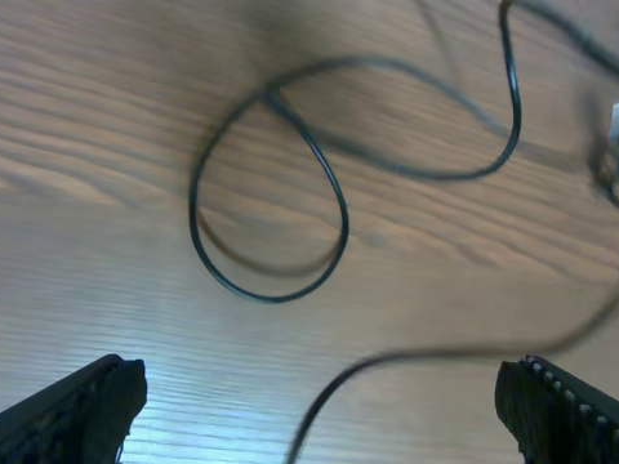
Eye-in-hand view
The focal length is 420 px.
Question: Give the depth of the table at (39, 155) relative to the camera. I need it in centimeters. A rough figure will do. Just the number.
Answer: 26

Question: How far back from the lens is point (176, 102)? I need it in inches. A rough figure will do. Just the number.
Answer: 11

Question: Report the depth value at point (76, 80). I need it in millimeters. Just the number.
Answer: 266

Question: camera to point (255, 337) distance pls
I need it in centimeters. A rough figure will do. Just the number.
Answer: 28

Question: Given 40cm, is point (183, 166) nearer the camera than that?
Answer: yes

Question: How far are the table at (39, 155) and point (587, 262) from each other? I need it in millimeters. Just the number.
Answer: 422

